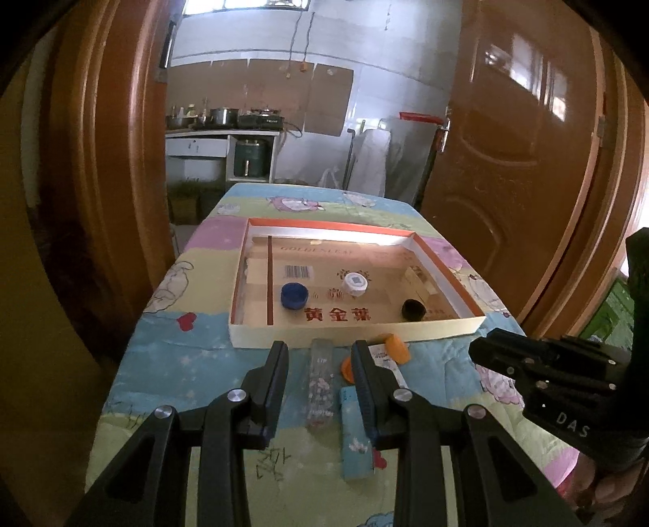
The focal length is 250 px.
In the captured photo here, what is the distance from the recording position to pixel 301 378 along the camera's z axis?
20.8 centimetres

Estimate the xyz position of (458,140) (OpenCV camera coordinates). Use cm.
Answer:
(59.8, -62.6, 83.8)

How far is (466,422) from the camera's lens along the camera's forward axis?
60 millimetres

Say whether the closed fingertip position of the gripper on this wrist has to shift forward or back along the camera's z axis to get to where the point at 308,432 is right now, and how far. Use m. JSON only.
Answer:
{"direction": "forward", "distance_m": 0.037}

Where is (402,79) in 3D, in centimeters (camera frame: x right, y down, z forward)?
(72.5, -182.3, 158.2)

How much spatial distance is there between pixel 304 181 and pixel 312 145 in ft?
1.091

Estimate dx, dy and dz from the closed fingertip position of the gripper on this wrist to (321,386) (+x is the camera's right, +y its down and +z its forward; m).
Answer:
(0.000, 0.047, 0.057)

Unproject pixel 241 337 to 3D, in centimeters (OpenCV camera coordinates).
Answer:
(-7.2, 4.8, 21.0)

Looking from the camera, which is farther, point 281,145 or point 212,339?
point 281,145

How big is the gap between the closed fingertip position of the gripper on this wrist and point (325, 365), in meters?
0.082

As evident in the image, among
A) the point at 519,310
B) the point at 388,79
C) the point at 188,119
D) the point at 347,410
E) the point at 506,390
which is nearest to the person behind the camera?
the point at 347,410

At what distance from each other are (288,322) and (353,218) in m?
0.345

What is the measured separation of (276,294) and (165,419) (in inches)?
8.86

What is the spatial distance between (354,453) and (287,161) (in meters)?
2.158

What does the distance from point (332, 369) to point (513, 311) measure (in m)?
0.656

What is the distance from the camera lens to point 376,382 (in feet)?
0.287

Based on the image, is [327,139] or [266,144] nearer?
[266,144]

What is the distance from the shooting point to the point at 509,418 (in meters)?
0.182

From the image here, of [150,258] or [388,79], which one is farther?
[388,79]

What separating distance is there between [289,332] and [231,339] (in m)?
0.054

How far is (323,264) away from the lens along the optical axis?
344 mm

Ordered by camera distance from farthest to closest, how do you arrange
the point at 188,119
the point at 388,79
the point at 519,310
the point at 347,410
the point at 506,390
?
the point at 388,79
the point at 188,119
the point at 519,310
the point at 506,390
the point at 347,410

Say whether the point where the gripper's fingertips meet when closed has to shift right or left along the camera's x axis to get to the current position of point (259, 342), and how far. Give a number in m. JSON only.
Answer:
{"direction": "left", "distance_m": 0.056}

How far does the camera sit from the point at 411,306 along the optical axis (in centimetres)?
29.3

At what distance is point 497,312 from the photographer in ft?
1.107

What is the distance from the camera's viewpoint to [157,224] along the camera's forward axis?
0.831 ft

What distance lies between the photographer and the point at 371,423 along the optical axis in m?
0.072
